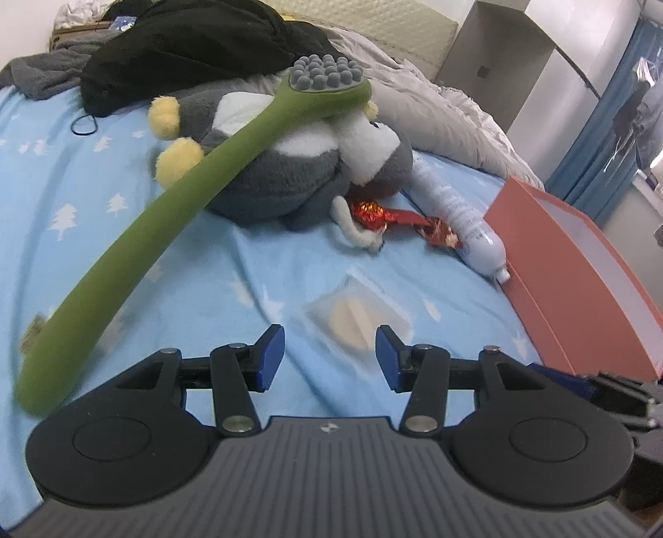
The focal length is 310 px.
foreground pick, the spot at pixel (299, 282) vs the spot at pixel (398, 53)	The spot at pixel (299, 282)
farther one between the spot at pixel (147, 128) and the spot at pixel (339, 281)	The spot at pixel (147, 128)
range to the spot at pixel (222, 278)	0.238 m
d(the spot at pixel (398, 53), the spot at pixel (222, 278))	1.939 m
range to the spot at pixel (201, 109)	0.273 m
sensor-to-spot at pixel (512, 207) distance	0.379 m
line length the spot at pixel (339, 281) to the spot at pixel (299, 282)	0.040 m
